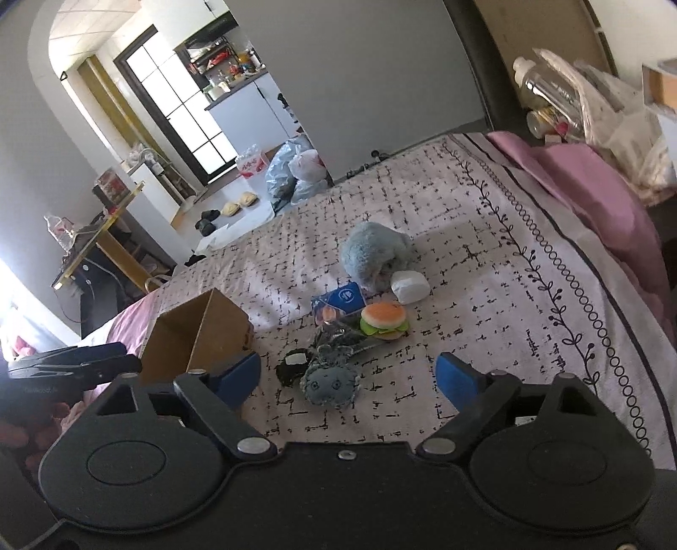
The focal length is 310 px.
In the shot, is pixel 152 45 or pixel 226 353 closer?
pixel 226 353

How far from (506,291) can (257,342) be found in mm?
356

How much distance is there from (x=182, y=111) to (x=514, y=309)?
3.53m

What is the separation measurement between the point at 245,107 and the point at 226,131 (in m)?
0.28

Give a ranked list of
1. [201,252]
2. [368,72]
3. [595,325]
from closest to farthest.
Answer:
[595,325]
[368,72]
[201,252]

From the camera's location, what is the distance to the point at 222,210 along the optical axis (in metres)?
2.25

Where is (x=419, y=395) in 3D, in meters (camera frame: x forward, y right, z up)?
(0.297, 0.072, -0.115)

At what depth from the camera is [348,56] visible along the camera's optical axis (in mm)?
1228

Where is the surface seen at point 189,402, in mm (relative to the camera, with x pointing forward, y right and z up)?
(70, -40, -31)

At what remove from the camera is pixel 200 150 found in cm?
298.0

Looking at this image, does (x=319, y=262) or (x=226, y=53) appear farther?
(x=226, y=53)

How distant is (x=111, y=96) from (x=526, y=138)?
146.76 inches

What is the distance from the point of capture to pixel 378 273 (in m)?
0.41

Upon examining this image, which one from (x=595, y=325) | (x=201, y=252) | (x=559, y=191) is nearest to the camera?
(x=595, y=325)

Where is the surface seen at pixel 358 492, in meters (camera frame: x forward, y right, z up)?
(0.045, 0.002, -0.036)

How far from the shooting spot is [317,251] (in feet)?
1.85

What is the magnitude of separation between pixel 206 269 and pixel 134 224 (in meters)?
1.31

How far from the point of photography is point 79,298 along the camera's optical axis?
1359 mm

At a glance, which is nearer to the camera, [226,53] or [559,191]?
[559,191]

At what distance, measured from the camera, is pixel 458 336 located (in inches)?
12.82

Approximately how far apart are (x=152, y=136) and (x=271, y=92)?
5.041 feet

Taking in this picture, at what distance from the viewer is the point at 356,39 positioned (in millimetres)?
1170

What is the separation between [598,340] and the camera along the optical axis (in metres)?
0.23
